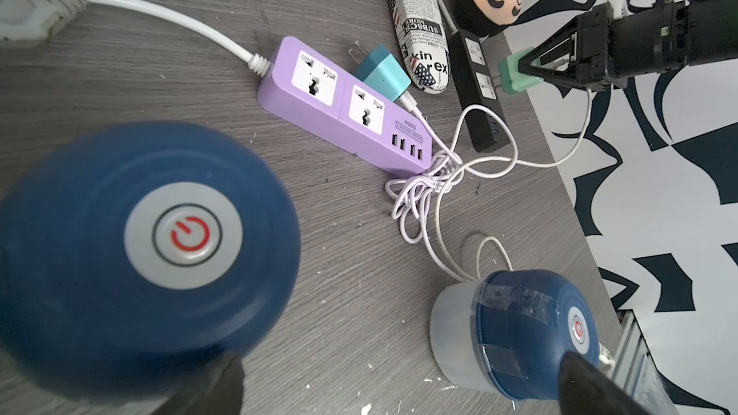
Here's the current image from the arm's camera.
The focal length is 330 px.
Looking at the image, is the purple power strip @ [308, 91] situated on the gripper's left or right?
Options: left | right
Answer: left
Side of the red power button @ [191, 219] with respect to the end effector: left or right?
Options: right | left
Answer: left
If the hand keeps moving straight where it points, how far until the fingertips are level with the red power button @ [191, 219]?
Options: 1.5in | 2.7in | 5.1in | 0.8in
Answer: 0.8in
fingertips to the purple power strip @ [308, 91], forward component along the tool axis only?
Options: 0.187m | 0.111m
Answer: 0.187m
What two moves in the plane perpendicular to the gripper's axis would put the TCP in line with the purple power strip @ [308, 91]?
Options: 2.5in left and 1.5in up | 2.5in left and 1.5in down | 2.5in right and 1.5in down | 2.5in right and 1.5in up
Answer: 2.5in left and 1.5in up
